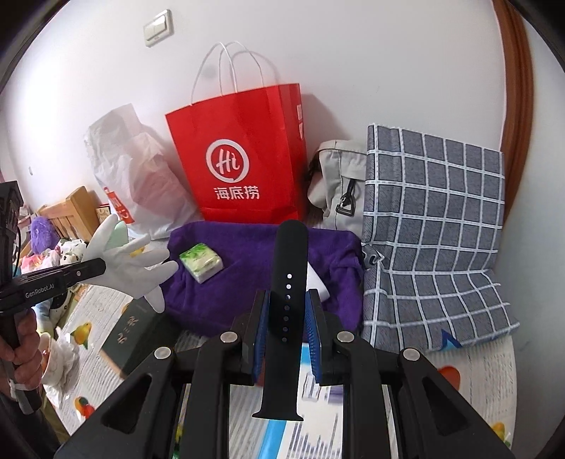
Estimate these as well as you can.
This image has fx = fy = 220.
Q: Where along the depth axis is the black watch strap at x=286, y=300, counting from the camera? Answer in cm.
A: Maybe 11.7 cm.
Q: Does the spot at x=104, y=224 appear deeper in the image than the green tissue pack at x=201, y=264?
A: no
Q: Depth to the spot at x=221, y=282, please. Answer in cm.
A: 35.1 cm from the camera.
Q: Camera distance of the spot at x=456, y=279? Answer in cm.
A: It's 27.4 cm away.
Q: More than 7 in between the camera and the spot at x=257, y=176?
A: yes
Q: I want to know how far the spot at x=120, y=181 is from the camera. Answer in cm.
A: The depth is 33.2 cm.
